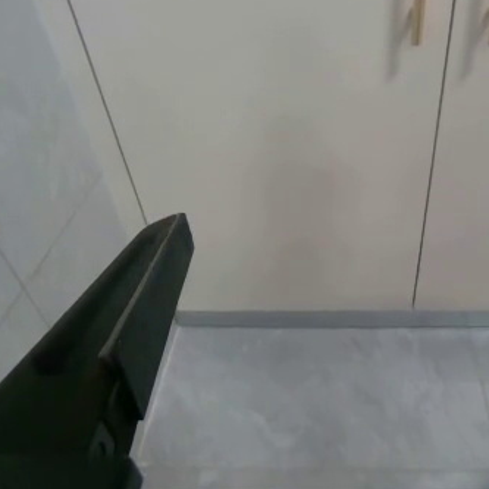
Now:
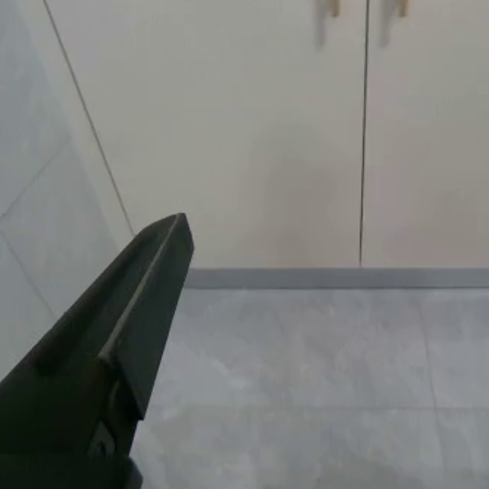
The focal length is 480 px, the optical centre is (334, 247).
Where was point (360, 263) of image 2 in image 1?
[413, 301]
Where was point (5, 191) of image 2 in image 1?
[30, 247]
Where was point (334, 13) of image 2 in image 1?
[414, 42]
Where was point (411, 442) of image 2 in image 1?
out of view
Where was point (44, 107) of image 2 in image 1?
[72, 144]
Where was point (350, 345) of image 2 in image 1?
[401, 393]
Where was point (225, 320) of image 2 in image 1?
[262, 364]
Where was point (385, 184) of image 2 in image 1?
[450, 223]
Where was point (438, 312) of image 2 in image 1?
out of view
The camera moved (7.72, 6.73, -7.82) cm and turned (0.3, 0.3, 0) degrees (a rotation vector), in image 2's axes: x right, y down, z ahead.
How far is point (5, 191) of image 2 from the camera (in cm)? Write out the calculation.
In image 1: (30, 247)
Lens distortion: small
Corrected for the turn = (30, 247) rotated by (-0.3, -0.3, 0) degrees = (26, 250)
Shift in y = 250 - 191 = 59 px
Pixels from centre = 250 - 247 = 3 px
Depth = (focal length * move down - pixels from centre * move ahead) / shift = (480 * 6.73 - 3 * (-7.82)) / 59 = (3230.4 - (-23.46)) / 59 = 3253.86 / 59 = 55.2 cm
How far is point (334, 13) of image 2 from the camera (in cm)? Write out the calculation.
In image 1: (414, 42)
Lens distortion: small
Corrected for the turn = (414, 42) rotated by (-0.3, -0.3, 0) degrees = (411, 45)
Shift in x = 411 - 334 = 77 px
Pixels from centre = 411 - 334 = 77 px
Depth = (focal length * move right - pixels from centre * move ahead) / shift = (480 * 7.72 - 77 * (-7.82)) / 77 = (3705.6 - (-602.14)) / 77 = 4307.74 / 77 = 55.9 cm
